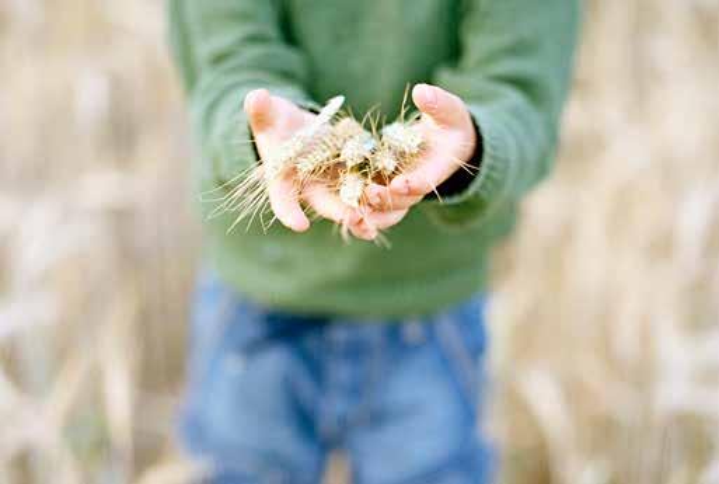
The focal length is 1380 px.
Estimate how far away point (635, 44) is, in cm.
164.1
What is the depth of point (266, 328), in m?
1.29
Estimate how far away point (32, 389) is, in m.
1.36
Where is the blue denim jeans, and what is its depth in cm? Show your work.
Location: (332, 394)
Edges: (189, 383), (478, 406)
Size in pixels = sqrt((478 - 189)^2 + (406 - 383)^2) = 290 px
True size ≈ 27.3 cm
Distance = focal length * true size / size in pixels = 1380 * 27.3 / 290 = 129.9 cm
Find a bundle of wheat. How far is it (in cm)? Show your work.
Location: (325, 163)
Edges: (205, 199), (418, 132)
Size in pixels = sqrt((418 - 205)^2 + (199 - 132)^2) = 223 px
True size ≈ 13.0 cm
Distance = focal length * true size / size in pixels = 1380 * 13.0 / 223 = 80.4 cm
